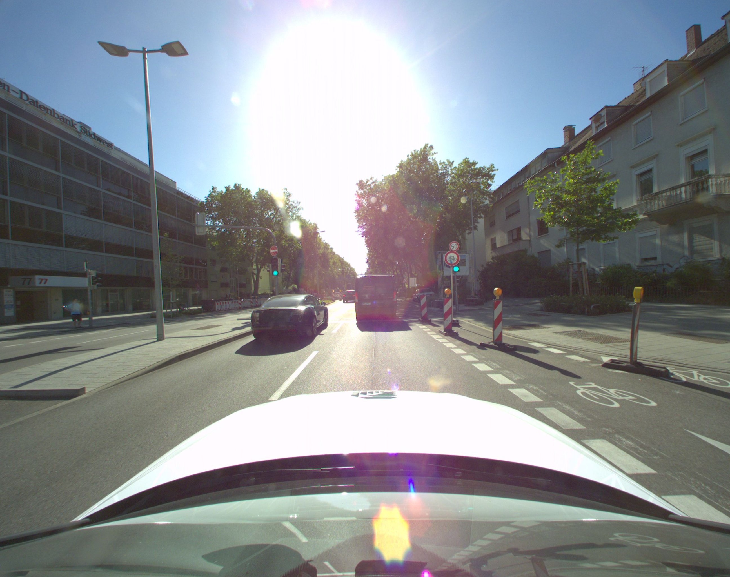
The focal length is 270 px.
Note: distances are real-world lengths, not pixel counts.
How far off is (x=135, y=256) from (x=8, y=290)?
1189 cm

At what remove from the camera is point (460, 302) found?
844 inches

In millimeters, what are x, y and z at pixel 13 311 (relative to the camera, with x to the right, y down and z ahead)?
(-27312, 1863, 20917)

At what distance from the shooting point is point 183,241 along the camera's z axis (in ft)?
131

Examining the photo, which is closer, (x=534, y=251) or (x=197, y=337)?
(x=197, y=337)

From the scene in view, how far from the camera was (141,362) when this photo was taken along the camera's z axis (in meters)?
5.68

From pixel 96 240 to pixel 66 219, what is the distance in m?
3.13

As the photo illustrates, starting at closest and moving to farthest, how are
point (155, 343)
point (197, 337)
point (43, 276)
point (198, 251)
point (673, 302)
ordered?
1. point (155, 343)
2. point (197, 337)
3. point (673, 302)
4. point (43, 276)
5. point (198, 251)

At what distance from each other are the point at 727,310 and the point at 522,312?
6687mm

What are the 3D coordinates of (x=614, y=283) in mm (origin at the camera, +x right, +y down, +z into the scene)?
(14895, -198, 16679)

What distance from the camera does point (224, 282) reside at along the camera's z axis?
53.9 m

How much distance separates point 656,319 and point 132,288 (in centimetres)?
4392

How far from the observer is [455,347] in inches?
267

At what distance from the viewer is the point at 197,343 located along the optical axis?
7571 mm

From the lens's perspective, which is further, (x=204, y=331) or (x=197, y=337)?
(x=204, y=331)

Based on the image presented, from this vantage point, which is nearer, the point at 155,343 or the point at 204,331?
the point at 155,343

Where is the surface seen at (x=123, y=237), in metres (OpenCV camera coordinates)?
(-27.32, -5.39, 30.22)

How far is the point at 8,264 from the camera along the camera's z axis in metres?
20.3

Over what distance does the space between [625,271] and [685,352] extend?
1426 centimetres

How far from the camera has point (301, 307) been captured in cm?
808

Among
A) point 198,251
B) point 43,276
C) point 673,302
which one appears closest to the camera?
point 673,302

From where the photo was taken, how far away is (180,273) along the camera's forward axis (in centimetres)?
2544

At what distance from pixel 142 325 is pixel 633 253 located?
1196 inches
